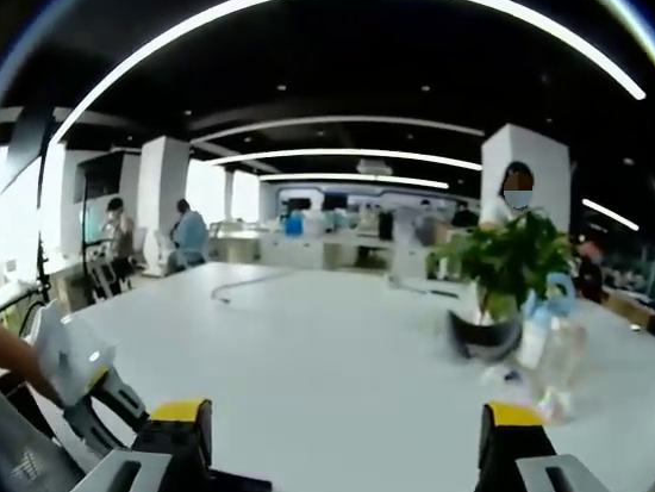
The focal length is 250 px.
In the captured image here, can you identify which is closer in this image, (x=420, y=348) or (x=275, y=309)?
(x=420, y=348)

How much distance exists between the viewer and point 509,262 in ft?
1.368

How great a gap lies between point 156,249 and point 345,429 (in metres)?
3.931

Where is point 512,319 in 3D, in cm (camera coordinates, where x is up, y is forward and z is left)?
(-14.2, 40.8, -38.8)

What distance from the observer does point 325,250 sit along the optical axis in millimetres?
3076

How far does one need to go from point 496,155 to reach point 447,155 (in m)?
1.908

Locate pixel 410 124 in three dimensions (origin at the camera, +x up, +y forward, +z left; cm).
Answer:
(201.5, 359.8, -127.8)

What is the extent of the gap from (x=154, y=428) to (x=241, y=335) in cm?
49.5

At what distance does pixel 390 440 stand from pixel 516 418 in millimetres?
242

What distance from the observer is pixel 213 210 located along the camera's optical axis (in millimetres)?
5434

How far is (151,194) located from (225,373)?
4.536m

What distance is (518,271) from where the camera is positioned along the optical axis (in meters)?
0.400

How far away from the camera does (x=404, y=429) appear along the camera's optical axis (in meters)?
0.251

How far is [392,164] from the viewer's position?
5.111 meters

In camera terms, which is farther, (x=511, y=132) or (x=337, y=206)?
(x=337, y=206)

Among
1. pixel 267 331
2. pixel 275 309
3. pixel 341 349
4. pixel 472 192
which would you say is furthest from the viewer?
pixel 472 192

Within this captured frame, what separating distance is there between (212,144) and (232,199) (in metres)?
1.415

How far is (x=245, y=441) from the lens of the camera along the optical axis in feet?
0.740

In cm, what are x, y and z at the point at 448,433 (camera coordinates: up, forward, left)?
(-23.8, 23.2, -15.6)

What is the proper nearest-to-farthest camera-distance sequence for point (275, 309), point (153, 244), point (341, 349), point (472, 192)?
point (341, 349) < point (275, 309) < point (153, 244) < point (472, 192)

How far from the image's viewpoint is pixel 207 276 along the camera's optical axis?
1033 millimetres

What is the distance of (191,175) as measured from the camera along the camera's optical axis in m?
4.673
